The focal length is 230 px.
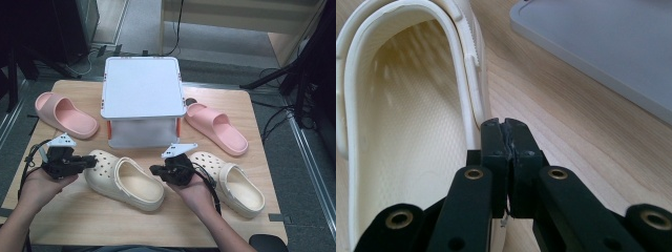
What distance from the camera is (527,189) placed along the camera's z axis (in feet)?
0.255

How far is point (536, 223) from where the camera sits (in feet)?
0.257

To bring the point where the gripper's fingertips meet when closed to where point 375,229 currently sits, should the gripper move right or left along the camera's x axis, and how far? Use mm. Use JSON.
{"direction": "left", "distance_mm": 28}

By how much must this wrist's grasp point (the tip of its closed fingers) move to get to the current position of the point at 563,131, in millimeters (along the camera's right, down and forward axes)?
(47, -2, 69)

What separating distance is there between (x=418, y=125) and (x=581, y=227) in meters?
0.156

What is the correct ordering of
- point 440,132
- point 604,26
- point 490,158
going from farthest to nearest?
point 604,26 → point 440,132 → point 490,158

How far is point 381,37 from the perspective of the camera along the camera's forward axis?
11.8 cm

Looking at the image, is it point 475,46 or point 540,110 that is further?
point 540,110

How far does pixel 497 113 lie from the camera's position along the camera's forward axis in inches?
7.72

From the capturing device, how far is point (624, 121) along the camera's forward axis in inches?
7.11

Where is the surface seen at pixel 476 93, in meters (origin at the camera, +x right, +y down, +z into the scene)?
(-0.012, -0.014, 0.099)

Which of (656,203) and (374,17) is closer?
(374,17)

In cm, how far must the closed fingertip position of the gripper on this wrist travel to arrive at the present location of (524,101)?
9.3

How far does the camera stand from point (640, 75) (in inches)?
7.43

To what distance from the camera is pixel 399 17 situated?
108 millimetres

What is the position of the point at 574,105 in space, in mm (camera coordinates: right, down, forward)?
(57, -17, 192)

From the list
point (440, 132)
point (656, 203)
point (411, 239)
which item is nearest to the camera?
point (411, 239)

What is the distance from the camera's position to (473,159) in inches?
3.22

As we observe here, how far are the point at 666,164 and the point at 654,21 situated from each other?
0.135m

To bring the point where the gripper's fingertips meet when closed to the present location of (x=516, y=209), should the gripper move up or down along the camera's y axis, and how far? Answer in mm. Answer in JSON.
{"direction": "down", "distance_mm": 22}

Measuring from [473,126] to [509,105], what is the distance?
0.338 feet

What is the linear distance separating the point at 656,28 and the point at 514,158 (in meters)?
0.210

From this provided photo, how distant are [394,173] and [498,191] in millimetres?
122

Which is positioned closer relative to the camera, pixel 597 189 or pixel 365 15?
pixel 365 15

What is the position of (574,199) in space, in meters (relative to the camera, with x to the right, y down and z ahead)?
(0.019, 0.019, 0.062)

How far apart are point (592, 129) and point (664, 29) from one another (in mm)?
116

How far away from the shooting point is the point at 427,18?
11.3 cm
